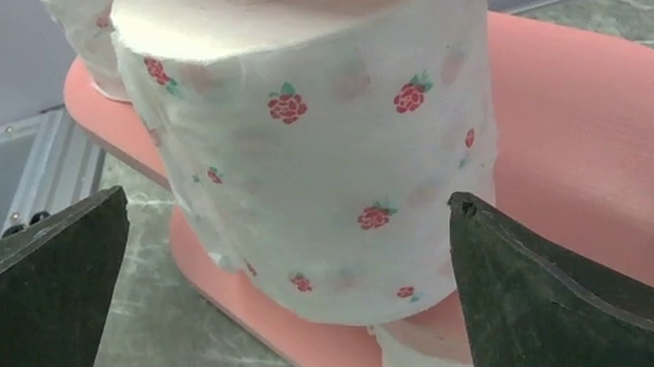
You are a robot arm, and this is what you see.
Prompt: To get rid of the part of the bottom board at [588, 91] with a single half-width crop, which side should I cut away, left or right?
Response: right

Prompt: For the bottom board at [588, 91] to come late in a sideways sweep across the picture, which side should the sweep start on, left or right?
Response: left

